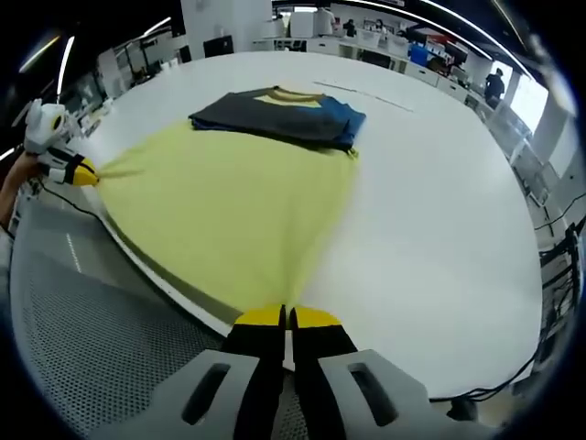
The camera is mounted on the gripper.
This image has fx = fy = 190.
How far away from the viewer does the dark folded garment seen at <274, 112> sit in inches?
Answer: 12.9 in
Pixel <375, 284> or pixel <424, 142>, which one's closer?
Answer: Pixel <375, 284>
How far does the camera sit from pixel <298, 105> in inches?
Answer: 13.5 in
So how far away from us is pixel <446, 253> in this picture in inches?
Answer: 6.8 in
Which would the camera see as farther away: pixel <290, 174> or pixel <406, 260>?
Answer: Pixel <290, 174>
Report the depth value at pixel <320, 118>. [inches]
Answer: 12.1 in
